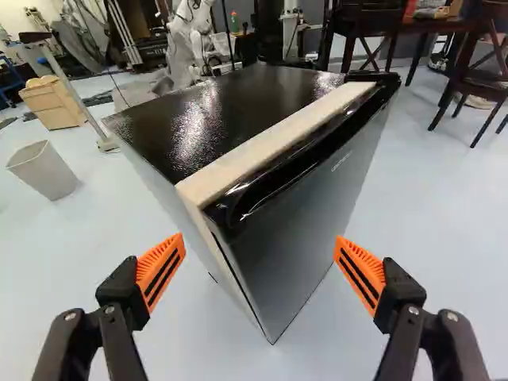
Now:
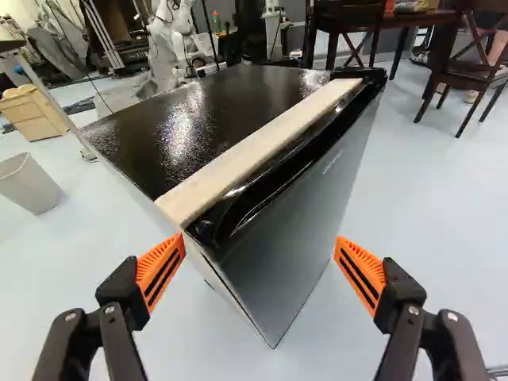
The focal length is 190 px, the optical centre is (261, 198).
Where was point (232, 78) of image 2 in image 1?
[247, 78]
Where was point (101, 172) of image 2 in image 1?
[116, 163]
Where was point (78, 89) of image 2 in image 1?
[97, 82]
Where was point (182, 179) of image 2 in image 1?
[199, 167]
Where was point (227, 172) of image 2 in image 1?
[241, 163]
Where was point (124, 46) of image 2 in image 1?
[143, 42]
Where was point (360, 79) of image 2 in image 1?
[374, 83]
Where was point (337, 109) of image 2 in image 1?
[349, 111]
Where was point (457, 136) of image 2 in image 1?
[472, 147]
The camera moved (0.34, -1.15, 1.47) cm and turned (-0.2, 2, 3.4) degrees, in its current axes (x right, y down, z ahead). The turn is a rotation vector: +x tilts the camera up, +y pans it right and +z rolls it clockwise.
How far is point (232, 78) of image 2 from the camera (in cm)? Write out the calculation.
Match in image 1: (247, 78)
Lens distortion: small
Corrected for the turn = (247, 78) rotated by (0.2, -2, -3.4) degrees = (233, 78)
Shift in x = 233 − 232 = 1 px, too small to triangulate
Depth ≈ 45.9 cm
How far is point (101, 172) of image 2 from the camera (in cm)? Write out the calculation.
Match in image 1: (116, 163)
Lens distortion: small
Corrected for the turn = (116, 163) rotated by (0.2, -2, -3.4) degrees = (103, 170)
Shift in x = 103 − 101 = 2 px, too small to triangulate
Depth ≈ 164.1 cm
